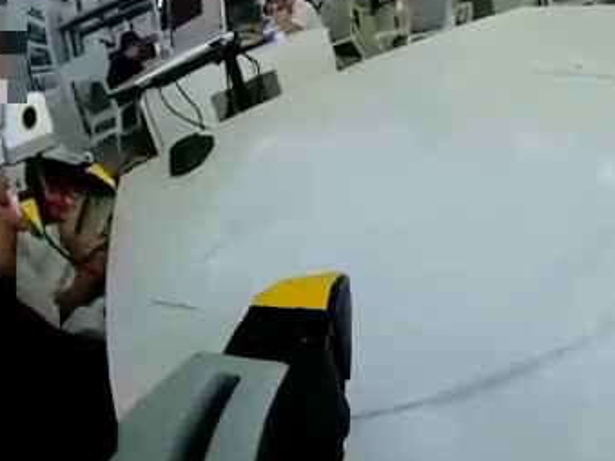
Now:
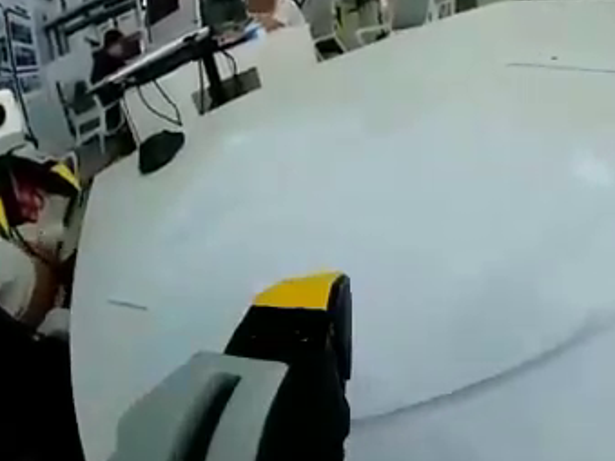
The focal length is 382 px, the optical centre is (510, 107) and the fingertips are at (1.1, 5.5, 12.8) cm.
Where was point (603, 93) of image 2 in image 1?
out of view
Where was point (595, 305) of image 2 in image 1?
[606, 309]
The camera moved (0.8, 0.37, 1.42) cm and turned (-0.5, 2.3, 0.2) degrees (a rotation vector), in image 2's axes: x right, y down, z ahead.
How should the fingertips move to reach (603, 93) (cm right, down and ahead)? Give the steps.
In image 1: out of view, so can't triangulate
Estimated depth ≈ 36.7 cm
Right of the camera ≈ 9.1 cm
Down from the camera ≈ -1.4 cm
Offset = (right, down, depth) - fingertips = (9.1, -1.4, 36.7) - (1.1, 5.5, 12.8) = (8.0, -6.9, 23.9) cm
Between the fingers? no
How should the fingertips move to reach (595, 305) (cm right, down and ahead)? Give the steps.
In image 1: (606, 309)
Lens distortion: too large to triangulate
Estimated depth ≈ 14.6 cm
Right of the camera ≈ 3.7 cm
Down from the camera ≈ 8.5 cm
Offset = (right, down, depth) - fingertips = (3.7, 8.5, 14.6) - (1.1, 5.5, 12.8) = (2.6, 3.0, 1.8) cm
Between the fingers? no
